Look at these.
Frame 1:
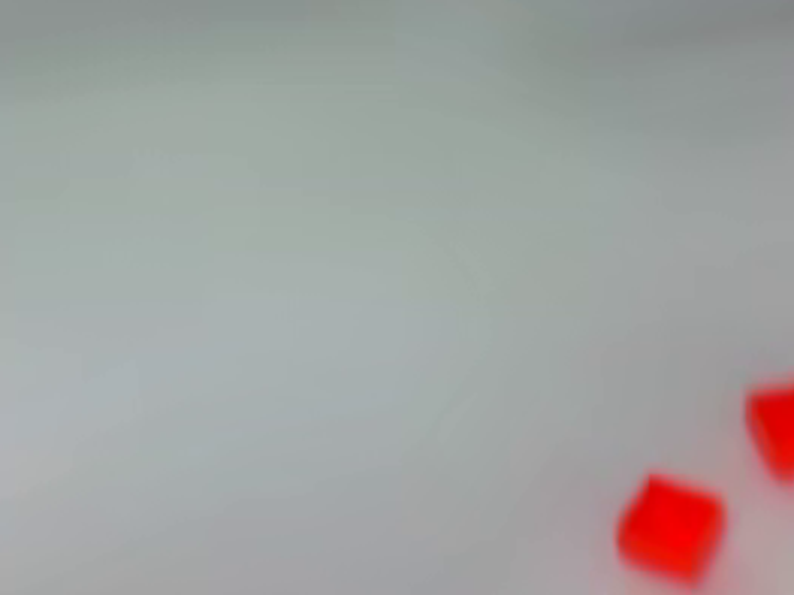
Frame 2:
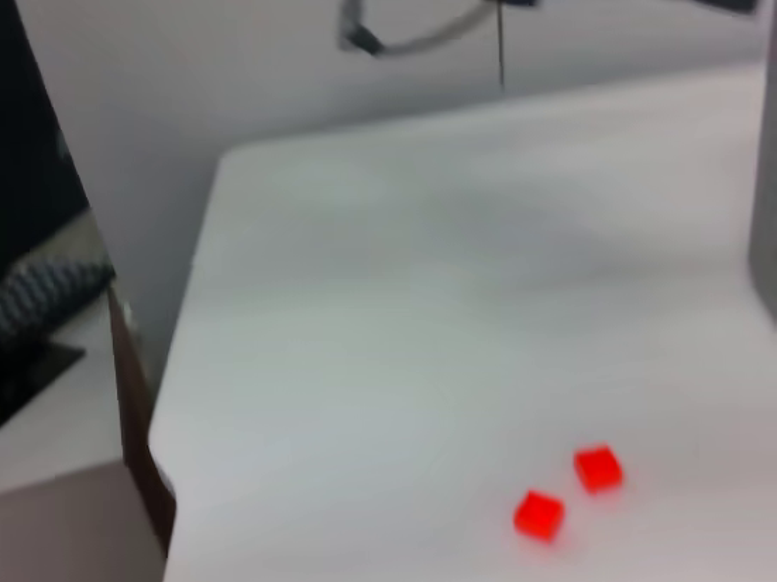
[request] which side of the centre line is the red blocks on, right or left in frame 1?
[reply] right
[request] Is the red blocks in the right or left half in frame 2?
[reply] right
